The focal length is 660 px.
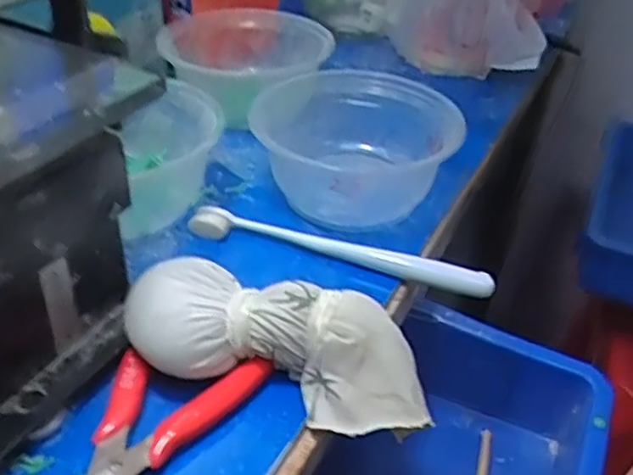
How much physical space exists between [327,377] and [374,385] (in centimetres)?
2.2

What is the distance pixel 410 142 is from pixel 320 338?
0.704ft

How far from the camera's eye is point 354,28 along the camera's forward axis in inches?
27.17

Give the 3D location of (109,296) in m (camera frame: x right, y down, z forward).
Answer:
(-0.103, 0.029, 0.332)

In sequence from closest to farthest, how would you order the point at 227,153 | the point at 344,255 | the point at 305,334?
the point at 305,334
the point at 344,255
the point at 227,153

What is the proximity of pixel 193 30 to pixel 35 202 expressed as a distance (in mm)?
332

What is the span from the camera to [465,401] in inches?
18.96

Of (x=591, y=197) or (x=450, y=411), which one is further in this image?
(x=591, y=197)

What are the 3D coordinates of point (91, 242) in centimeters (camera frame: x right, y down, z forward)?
(-10.3, 0.2, 30.3)

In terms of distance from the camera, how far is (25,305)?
28.3cm

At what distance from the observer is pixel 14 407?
0.288m

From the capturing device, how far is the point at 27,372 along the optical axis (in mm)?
299

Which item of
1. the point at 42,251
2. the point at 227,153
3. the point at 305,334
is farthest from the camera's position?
the point at 227,153

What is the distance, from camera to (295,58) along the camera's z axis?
56.8cm

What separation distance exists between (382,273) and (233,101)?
0.181 meters

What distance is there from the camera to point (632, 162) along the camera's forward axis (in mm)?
856

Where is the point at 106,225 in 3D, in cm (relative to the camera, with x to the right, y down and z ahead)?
(-9.7, -0.6, 30.7)

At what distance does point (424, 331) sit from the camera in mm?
460

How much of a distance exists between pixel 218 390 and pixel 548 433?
0.880 ft

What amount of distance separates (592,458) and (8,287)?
34.7cm

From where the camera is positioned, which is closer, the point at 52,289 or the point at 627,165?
the point at 52,289

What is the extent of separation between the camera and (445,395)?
1.592 ft

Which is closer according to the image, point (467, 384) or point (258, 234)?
point (258, 234)
